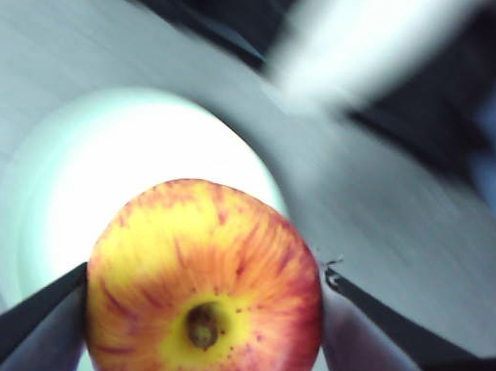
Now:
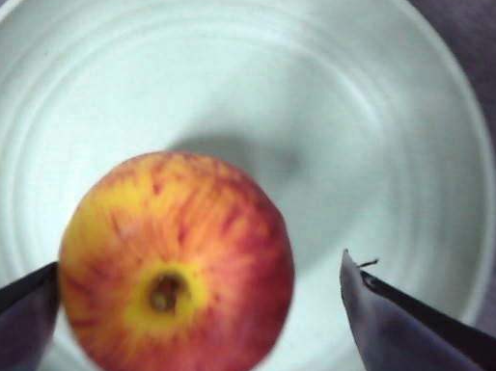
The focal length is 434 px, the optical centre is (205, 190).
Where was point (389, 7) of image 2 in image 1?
[219, 121]
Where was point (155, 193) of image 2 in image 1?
moved
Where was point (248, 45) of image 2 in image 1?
[162, 147]
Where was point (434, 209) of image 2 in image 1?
hidden
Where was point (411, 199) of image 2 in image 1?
hidden
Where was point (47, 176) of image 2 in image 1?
[65, 224]
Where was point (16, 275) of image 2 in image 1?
[48, 277]
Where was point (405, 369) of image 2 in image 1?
on the gripper
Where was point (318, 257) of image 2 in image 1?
hidden
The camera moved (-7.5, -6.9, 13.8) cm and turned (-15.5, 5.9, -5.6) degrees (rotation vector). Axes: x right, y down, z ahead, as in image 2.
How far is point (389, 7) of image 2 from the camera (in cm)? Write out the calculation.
Match in image 1: (219, 121)
Lens distortion: small
Corrected for the turn = (219, 121) rotated by (15.5, -5.9, 5.6) degrees = (187, -9)
Parallax in x = 187 − 389 = -202 px
Pixels from centre = 187 − 205 = -18 px
Depth = (focal length × move right − pixels from centre × move ahead) / parallax = (434 × (-7.5) − (-18) × 13.8) / (-202) = (-3255 − (-248.4)) / (-202) = -3006.6 / (-202) = 14.9 cm
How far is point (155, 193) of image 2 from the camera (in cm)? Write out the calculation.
Match in image 1: it moved, so can't triangulate
Depth by eye ≈ 10.5 cm
